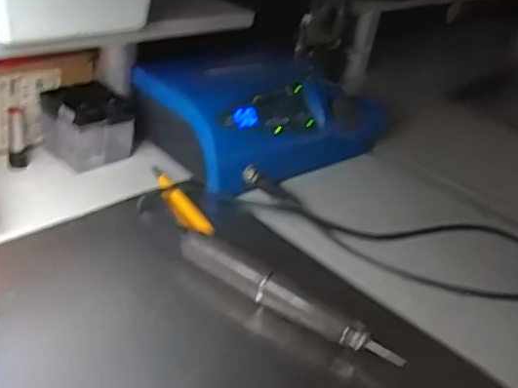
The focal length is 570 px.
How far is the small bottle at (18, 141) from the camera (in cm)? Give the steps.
Edge pixels: (18, 107), (18, 168)
Physical size ≈ 5.8 cm
Size in pixels = 168 - 107 = 61 px
Distance from the camera = focal length × physical size / size in pixels = 570 × 5.8 / 61 = 54.2 cm
